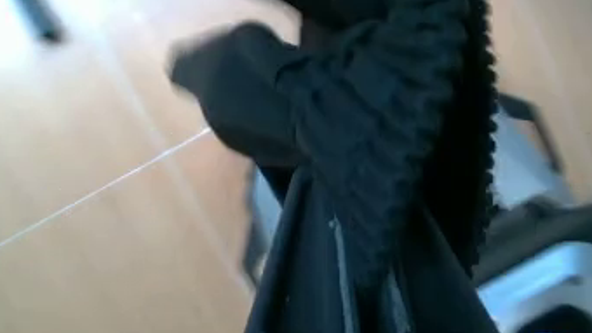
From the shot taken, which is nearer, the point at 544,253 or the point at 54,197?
the point at 544,253

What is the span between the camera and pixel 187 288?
50.18 inches

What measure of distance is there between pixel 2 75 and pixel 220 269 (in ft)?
1.999

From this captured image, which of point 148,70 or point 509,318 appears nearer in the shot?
point 509,318

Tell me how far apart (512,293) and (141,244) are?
1018 mm

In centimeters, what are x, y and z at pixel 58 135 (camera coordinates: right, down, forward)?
(-50.3, -6.6, 121.4)

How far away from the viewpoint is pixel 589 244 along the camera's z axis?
1.213 ft

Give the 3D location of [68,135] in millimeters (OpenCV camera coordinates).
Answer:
(-482, -66, 1214)

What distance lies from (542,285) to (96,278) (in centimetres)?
110.1

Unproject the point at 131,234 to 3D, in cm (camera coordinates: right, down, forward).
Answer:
(-36.3, 15.0, 125.2)

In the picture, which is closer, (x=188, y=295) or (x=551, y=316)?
(x=551, y=316)

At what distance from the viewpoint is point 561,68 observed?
48.48 inches

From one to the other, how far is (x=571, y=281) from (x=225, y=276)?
0.992 meters

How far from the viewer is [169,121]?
121.8 centimetres

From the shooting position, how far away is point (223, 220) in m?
1.255

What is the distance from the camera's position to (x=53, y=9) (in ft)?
3.848

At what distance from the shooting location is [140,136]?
1.221 meters

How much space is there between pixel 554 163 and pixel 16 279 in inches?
45.30

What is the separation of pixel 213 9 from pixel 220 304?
64.2 cm

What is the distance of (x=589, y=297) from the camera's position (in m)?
0.358

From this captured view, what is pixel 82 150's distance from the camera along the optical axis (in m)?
1.221
